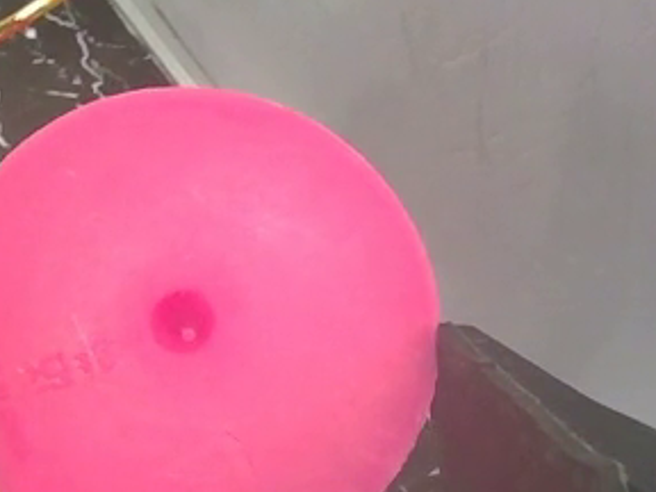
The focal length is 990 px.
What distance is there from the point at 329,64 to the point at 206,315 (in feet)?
1.149

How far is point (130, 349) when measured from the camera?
137 millimetres

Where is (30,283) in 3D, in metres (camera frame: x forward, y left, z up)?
(0.137, 0.042, -0.005)

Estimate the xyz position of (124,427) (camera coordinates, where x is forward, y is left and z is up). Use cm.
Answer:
(13.6, 2.9, -2.5)

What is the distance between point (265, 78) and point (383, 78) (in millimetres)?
121

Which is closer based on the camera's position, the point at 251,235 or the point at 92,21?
the point at 251,235

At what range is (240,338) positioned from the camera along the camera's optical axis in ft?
0.458

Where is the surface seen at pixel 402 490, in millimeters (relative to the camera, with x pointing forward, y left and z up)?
(547, -38, -132)

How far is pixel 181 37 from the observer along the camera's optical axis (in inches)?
23.68

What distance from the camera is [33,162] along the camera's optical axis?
0.462 ft

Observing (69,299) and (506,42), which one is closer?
(69,299)

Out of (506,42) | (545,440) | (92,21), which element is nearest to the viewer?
(545,440)

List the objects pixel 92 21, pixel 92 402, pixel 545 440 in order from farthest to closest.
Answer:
pixel 92 21 → pixel 92 402 → pixel 545 440

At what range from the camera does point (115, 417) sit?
13.6cm

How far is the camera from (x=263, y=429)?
0.455 feet

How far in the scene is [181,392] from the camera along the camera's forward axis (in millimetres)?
137

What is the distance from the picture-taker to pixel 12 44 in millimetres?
570

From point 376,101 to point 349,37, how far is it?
1.30 inches

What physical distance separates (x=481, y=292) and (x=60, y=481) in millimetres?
377

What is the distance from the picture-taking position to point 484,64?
374mm

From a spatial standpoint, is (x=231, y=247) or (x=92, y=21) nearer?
(x=231, y=247)

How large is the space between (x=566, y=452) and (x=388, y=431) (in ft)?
0.154
